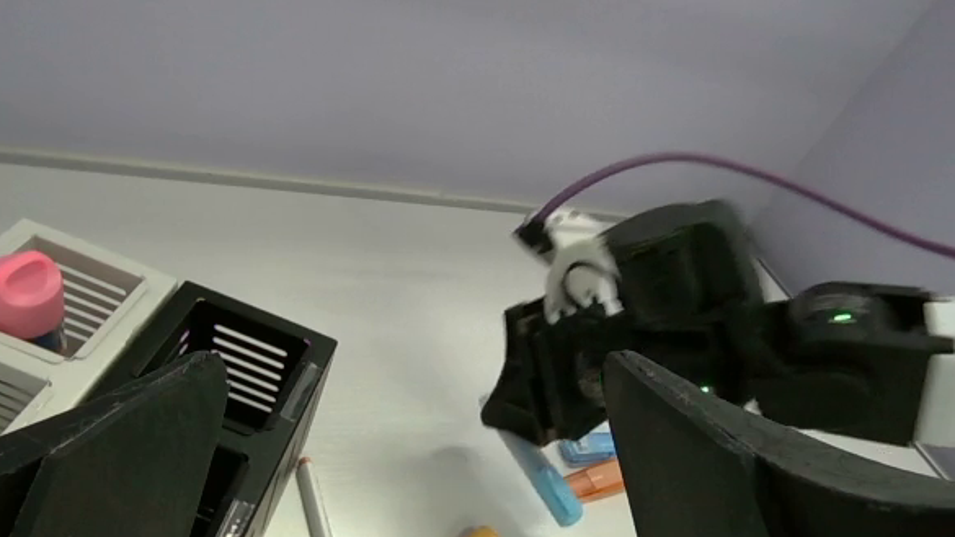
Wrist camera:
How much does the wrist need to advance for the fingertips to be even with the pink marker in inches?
4.9 inches

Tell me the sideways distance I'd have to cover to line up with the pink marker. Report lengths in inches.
8.4 inches to the left

